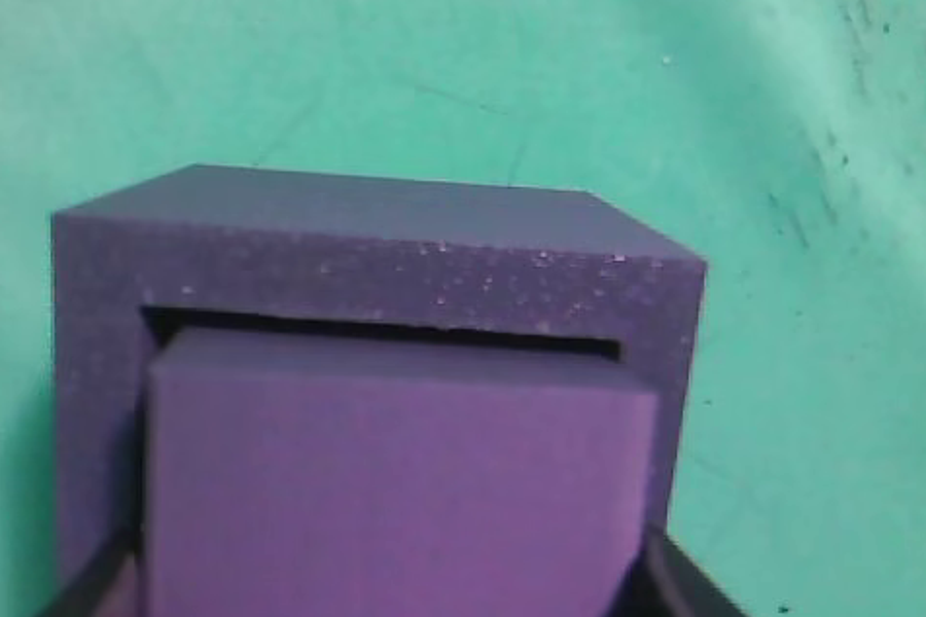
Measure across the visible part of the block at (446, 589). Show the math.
True span ≈ 5.2 cm
Endpoints: (146, 575), (612, 598)
Span in the image = √((612 − 146)² + (598 − 575)²) = 467 px
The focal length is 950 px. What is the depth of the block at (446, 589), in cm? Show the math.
Depth = focal length × true span / span in the image = 950 × 5.2 / 467 = 10.6 cm
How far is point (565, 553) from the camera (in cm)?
10.6
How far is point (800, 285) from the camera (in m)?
0.195
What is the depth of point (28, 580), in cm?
21.9
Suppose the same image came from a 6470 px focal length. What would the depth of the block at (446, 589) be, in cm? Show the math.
Depth = focal length × true span / span in the image = 6470 × 5.2 / 467 = 72.0 cm
